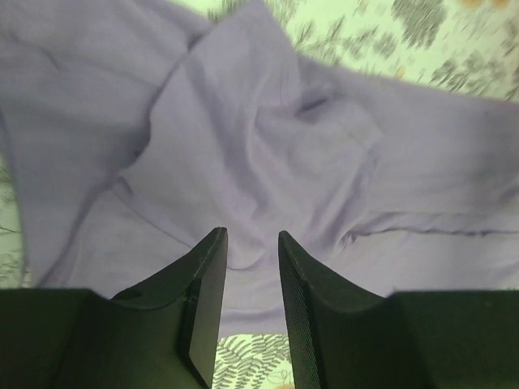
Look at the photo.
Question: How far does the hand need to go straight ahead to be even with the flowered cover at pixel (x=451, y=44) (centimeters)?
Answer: 19.8 cm

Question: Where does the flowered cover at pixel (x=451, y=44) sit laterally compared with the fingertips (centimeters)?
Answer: right by 17.4 cm

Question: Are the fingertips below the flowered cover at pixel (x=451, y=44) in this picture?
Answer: yes

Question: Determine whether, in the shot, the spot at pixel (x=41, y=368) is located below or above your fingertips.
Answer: below

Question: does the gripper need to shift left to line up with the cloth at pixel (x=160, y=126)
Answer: yes

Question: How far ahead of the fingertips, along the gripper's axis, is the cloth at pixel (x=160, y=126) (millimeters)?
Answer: 78 mm

